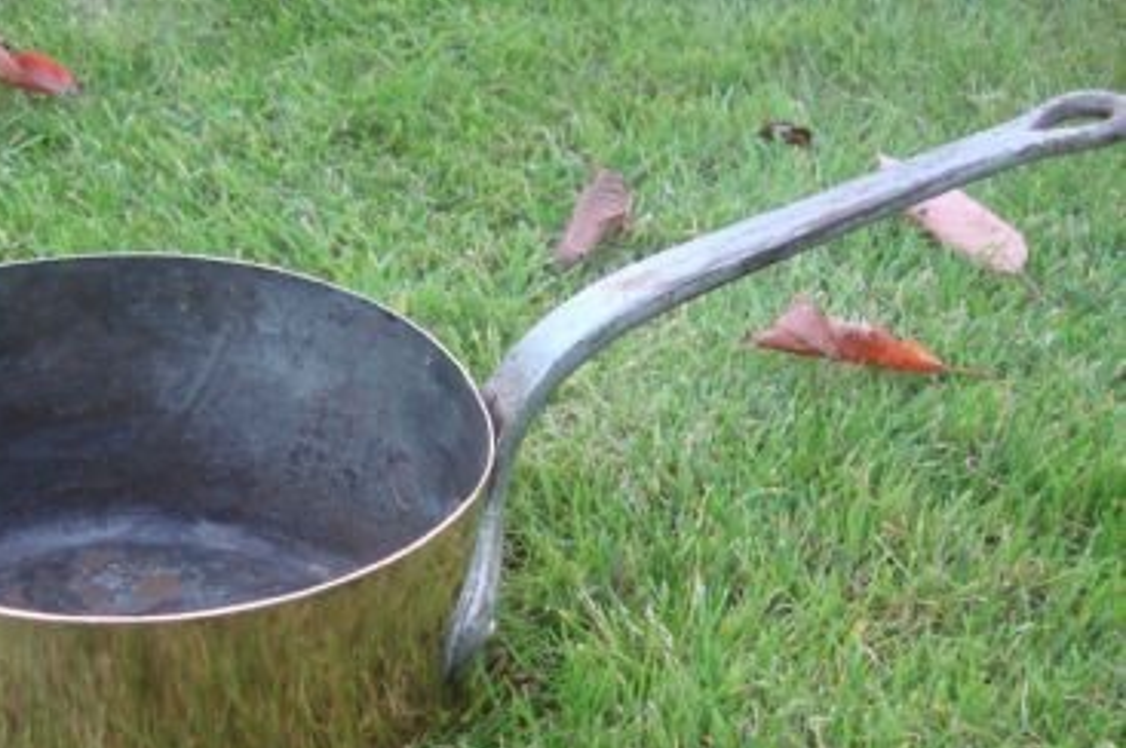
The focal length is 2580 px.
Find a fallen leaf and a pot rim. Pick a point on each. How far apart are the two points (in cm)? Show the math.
Fallen leaf: pixel (845, 341), depth ≈ 88.8 cm
Pot rim: pixel (115, 620), depth ≈ 62.0 cm
Gap across the image ≈ 24.3 cm
Depth gap = 88.8 − 62.0 = 26.8 cm
Distance = √(gap across the image² + depth gap²) = √(24.3² + 26.8²) = 36.2 cm
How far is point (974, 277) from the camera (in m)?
0.952
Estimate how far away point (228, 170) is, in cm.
100.6
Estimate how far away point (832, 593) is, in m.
0.769
